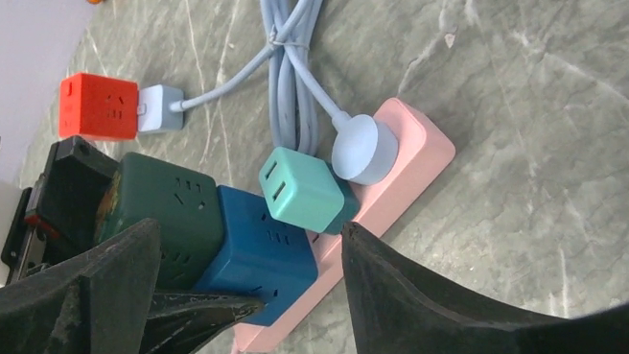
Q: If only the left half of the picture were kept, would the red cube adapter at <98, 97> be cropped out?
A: no
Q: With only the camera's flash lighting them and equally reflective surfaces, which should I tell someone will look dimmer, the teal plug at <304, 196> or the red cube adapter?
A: the red cube adapter
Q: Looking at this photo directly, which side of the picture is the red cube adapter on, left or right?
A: left
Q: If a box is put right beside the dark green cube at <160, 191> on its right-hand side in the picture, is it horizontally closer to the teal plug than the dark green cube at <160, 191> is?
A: yes
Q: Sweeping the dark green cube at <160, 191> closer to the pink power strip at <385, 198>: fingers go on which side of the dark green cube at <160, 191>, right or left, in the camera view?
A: left
